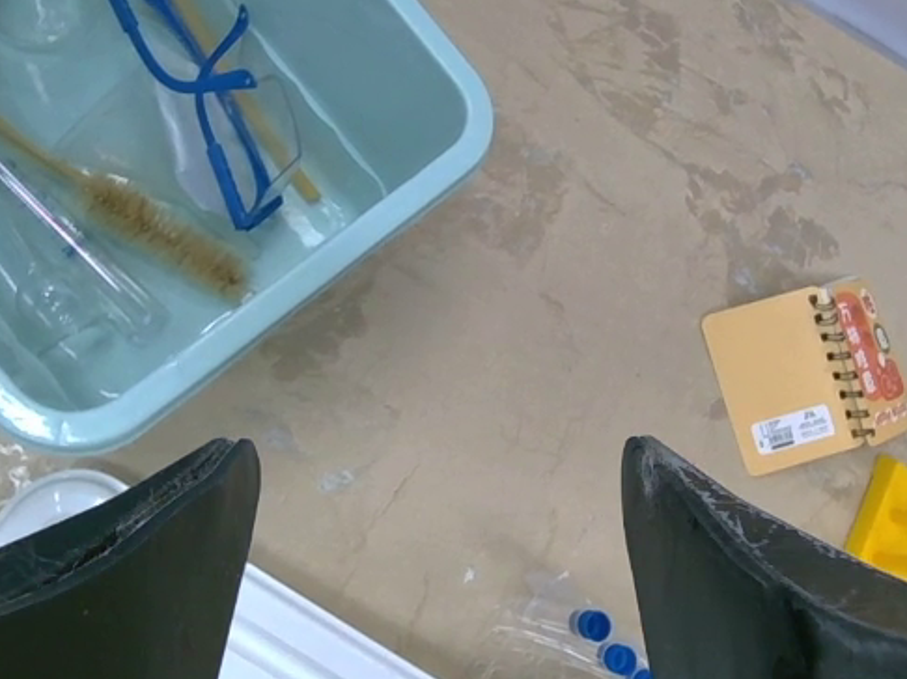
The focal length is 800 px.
**Of left or right, which half of the picture lacks the tan spiral notebook?**
Left.

**If a perception system reported the tan spiral notebook's side relative to the gripper in the camera view without error, which side would it report, right or left?**
Right.

